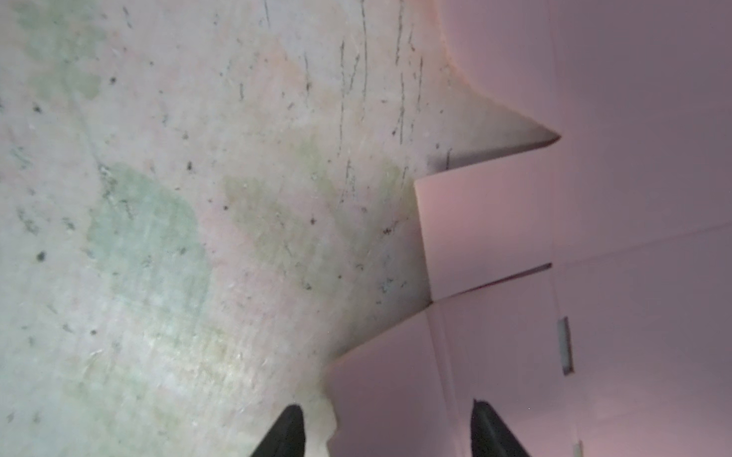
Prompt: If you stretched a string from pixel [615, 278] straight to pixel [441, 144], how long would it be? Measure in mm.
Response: roughly 78 millimeters

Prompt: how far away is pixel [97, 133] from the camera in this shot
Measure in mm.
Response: roughly 98 millimeters

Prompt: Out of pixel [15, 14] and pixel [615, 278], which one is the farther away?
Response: pixel [615, 278]

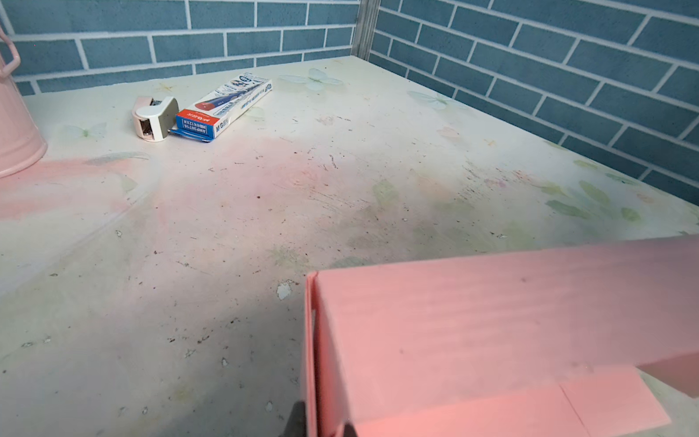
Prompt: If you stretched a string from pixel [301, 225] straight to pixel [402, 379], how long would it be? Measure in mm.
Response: roughly 214 millimeters

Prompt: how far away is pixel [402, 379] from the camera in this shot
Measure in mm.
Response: roughly 65 millimeters

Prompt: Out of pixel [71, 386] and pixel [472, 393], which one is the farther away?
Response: pixel [71, 386]

